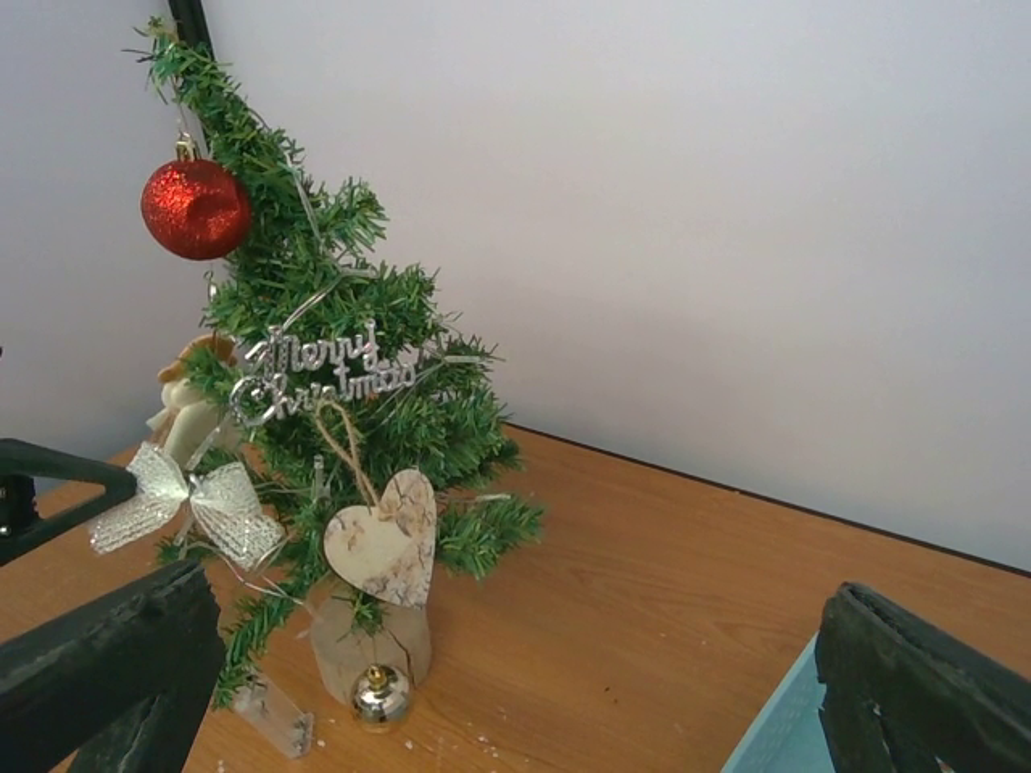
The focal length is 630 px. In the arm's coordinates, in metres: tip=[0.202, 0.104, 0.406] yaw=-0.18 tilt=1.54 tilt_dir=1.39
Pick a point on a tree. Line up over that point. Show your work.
Tree: pixel (442, 425)
Going straight down, the gripper lands: below the image
Error right in the image ≈ -0.051 m
Error up in the image ≈ 0.254 m
Image right, in the arm's axes = (cos(yaw), sin(yaw)) = (cos(-0.18), sin(-0.18)) = (0.984, -0.179)
Image up, in the arm's axes = (-sin(yaw), cos(yaw)) = (0.179, 0.984)
Move = error right × image right + error up × image up = -0.051 × (0.984, -0.179) + 0.254 × (0.179, 0.984) = (-0.005, 0.259) m
New position = tip + move = (0.202, 0.104) + (-0.005, 0.259) = (0.197, 0.363) m
Distance to move = √((-0.005)² + 0.259²) = 0.259 m
Lined up already (within 0.02 m)? 0.259 ≥ 0.02, so no
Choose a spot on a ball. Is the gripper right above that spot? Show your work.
Ball: pixel (195, 208)
Going straight down, the gripper lands: below the image
Error right in the image ≈ -0.155 m
Error up in the image ≈ 0.230 m
Image right, in the arm's axes = (cos(yaw), sin(yaw)) = (cos(-0.18), sin(-0.18)) = (0.984, -0.179)
Image up, in the arm's axes = (-sin(yaw), cos(yaw)) = (0.179, 0.984)
Move = error right × image right + error up × image up = -0.155 × (0.984, -0.179) + 0.230 × (0.179, 0.984) = (-0.111, 0.254) m
New position = tip + move = (0.202, 0.104) + (-0.111, 0.254) = (0.091, 0.358) m
Distance to move = √((-0.111)² + 0.254²) = 0.277 m
Lined up (within 0.02 m)? 0.277 ≥ 0.02, so no
